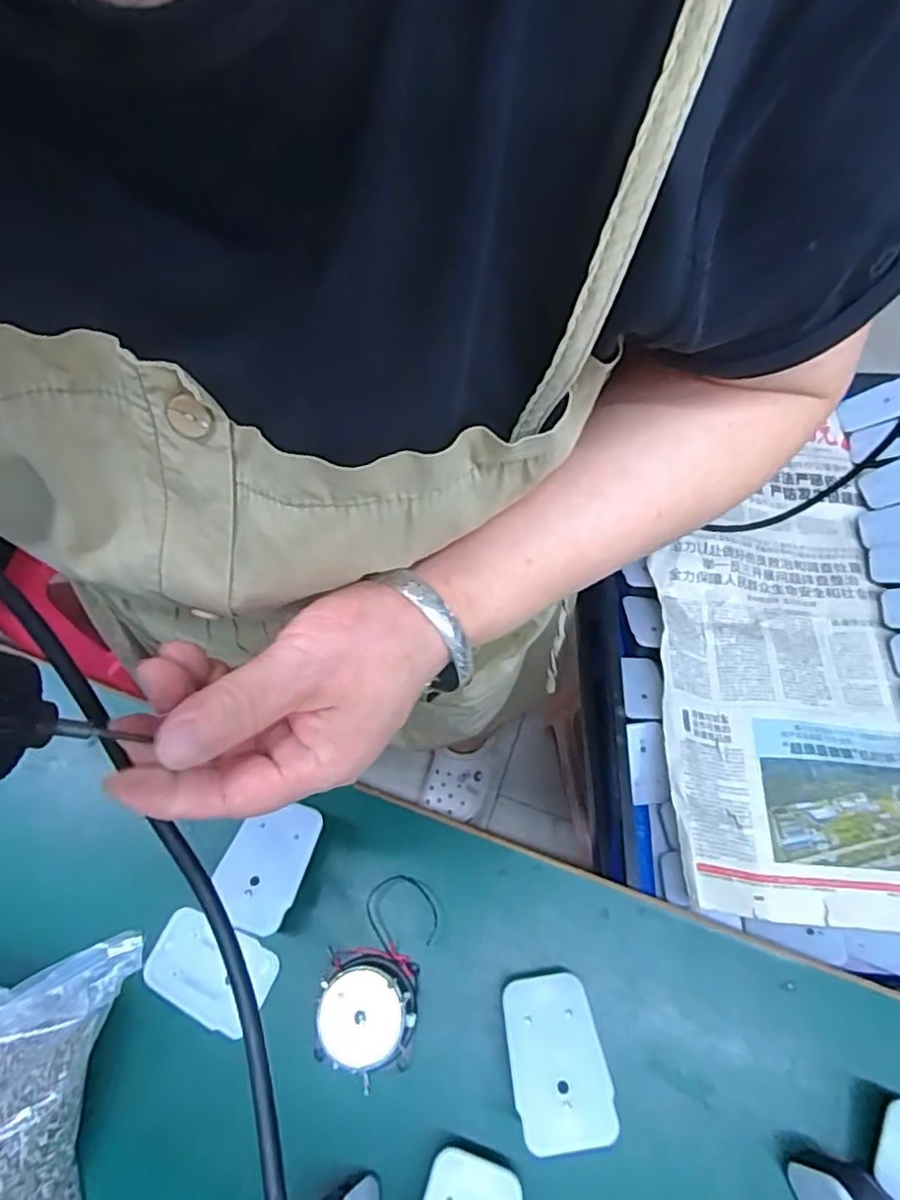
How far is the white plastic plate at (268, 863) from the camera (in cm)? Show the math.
Endpoints: (302, 804), (234, 928)
Real span ≈ 7.8 cm
Span in pixels = sqrt((302 - 234)^2 + (928 - 804)^2) = 141 px
Focal length ≈ 650 px
Depth = focal length * real span / span in pixels = 650 * 7.8 / 141 = 36.0 cm
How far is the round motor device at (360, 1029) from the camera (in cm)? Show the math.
Endpoints: (366, 948), (366, 1093)
Real span ≈ 7.5 cm
Span in pixels = 1093 - 948 = 145 px
Depth = focal length * real span / span in pixels = 650 * 7.5 / 145 = 33.6 cm
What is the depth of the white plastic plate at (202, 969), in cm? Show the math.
Endpoints: (159, 937), (266, 1000)
Real span ≈ 7.0 cm
Span in pixels = sqrt((266 - 159)^2 + (1000 - 937)^2) = 124 px
Depth = focal length * real span / span in pixels = 650 * 7.0 / 124 = 36.7 cm
